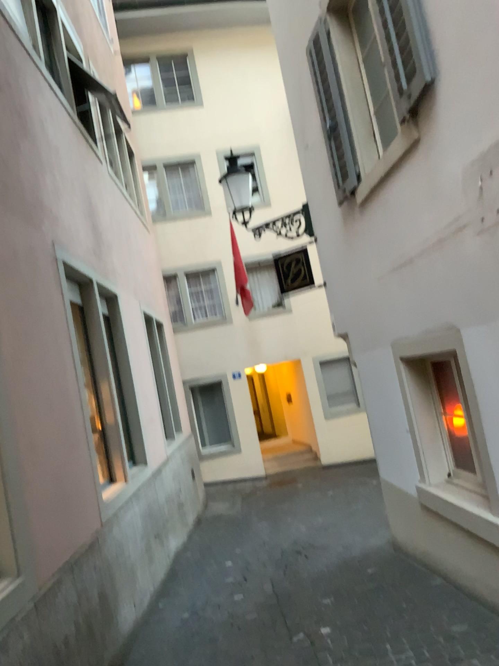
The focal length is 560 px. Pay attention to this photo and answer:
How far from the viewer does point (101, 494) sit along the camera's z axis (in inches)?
185

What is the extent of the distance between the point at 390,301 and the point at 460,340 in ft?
3.38

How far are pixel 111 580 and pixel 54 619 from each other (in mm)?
1200

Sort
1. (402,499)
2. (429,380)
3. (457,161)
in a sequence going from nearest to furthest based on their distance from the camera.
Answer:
(457,161)
(429,380)
(402,499)

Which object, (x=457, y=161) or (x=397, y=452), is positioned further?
(x=397, y=452)

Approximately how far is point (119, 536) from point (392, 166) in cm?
364

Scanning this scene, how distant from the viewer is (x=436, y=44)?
301 centimetres

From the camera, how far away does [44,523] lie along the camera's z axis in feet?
10.8

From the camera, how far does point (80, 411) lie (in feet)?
14.8

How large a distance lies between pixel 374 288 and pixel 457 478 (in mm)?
1677

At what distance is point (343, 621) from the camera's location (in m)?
3.86

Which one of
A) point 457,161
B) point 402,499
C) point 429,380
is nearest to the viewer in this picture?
point 457,161

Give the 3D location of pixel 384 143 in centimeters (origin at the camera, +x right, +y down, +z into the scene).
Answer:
(110, -147, 447)

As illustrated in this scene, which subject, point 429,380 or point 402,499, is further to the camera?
point 402,499

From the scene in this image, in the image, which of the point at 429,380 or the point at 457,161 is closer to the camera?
the point at 457,161

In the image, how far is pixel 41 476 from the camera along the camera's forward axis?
3387 millimetres

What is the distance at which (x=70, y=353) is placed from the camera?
4484mm

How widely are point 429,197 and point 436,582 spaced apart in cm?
283

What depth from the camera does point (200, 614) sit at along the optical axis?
4508 millimetres

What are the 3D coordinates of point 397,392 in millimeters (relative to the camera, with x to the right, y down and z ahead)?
(1257, 564, 4680)

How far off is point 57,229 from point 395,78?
288 cm

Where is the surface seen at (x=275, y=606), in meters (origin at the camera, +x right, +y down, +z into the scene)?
(0.21, 2.20, 4.38)

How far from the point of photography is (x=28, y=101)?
4.62 m
